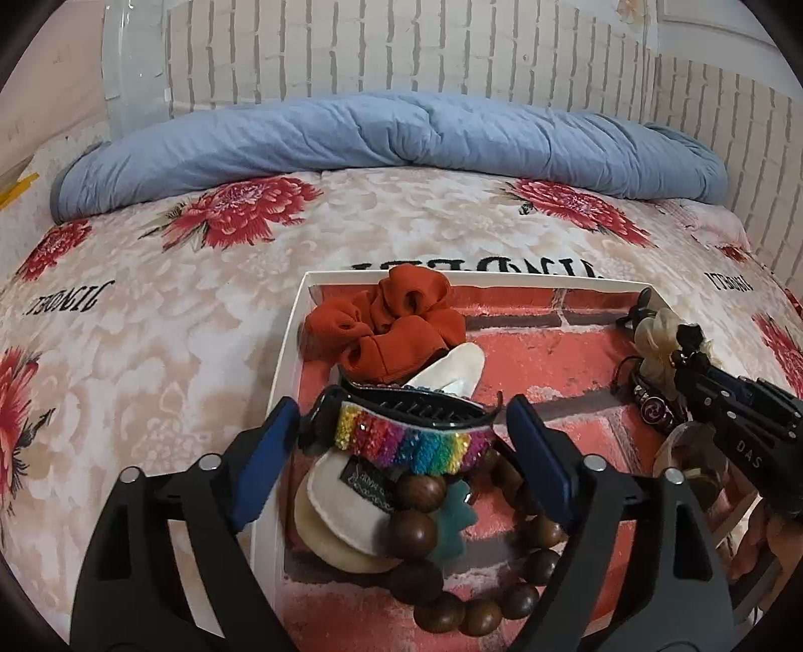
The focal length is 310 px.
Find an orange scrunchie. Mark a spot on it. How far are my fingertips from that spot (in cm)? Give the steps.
Where the fingertips would meet: pixel (400, 400), depth ≈ 13.1 cm
Orange scrunchie: pixel (383, 333), depth ≈ 18.0 cm
Ahead = object depth − fingertip depth = 18.0 − 13.1 = 4.9 cm
Right of the fingertips ≈ -1.0 cm
Down from the fingertips ≈ -2.6 cm
Total distance = √(ahead² + right² + down²) = √(4.9² + (-1.0)² + (-2.6)²) = 5.6 cm
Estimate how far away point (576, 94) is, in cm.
76.1
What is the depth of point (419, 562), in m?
0.085
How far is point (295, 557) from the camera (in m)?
0.104
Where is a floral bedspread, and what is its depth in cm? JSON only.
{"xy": [143, 320], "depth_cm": 21.1}
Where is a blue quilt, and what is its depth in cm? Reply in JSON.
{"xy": [597, 152], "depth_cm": 52.1}
